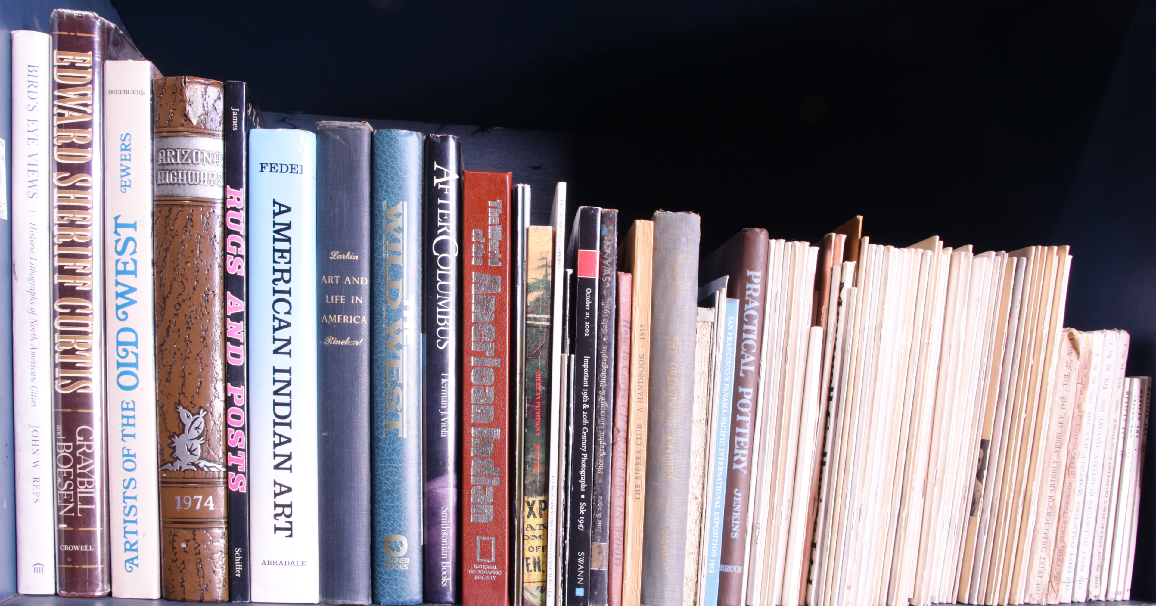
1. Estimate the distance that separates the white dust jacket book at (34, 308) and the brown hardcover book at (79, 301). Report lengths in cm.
2.3
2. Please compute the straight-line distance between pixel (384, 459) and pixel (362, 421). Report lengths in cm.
2.6
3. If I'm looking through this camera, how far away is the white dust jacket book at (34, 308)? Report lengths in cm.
37.5
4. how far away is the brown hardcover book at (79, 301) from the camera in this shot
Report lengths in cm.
37.9
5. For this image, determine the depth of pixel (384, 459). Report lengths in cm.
39.8
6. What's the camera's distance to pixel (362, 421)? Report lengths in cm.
39.7
